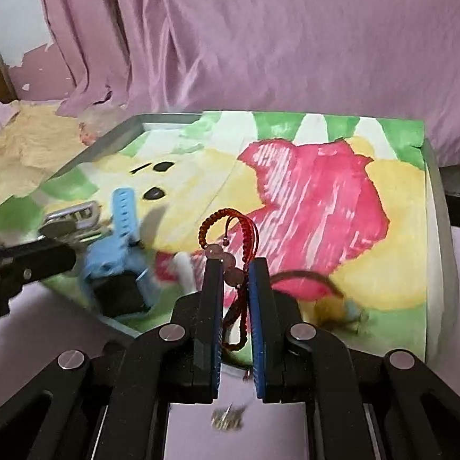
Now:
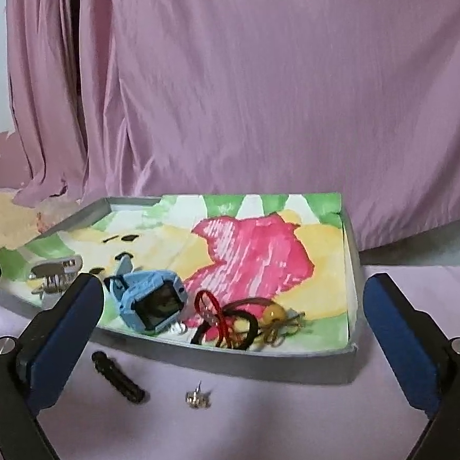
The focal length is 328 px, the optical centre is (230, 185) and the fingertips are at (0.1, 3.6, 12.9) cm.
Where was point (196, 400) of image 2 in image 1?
[224, 421]
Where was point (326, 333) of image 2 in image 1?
[396, 337]
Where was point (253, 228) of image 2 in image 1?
[315, 158]
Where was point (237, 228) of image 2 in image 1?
[294, 157]
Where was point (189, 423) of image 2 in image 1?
[212, 451]
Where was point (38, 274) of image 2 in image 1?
[47, 235]
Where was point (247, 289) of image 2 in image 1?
[304, 251]
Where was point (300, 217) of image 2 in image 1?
[373, 149]
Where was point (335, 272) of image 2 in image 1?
[413, 234]
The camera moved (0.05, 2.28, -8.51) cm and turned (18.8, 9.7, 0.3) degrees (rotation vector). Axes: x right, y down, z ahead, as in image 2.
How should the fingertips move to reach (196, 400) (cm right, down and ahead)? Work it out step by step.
Same point in image 1: (224, 421)
Lens distortion: too large to triangulate
Depth ≈ 17.1 cm
Right of the camera ≈ -2.1 cm
Down from the camera ≈ 13.4 cm
Offset = (right, down, depth) - fingertips = (-2.1, 13.4, 17.1) - (0.1, 3.6, 12.9) = (-2.2, 9.8, 4.2) cm
Between the fingers? no
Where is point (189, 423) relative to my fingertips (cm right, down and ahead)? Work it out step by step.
Same point in image 1: (212, 451)
Lens distortion: too large to triangulate
Depth ≈ 15.8 cm
Right of the camera ≈ -2.5 cm
Down from the camera ≈ 14.4 cm
Offset = (right, down, depth) - fingertips = (-2.5, 14.4, 15.8) - (0.1, 3.6, 12.9) = (-2.6, 10.8, 2.9) cm
Between the fingers? no
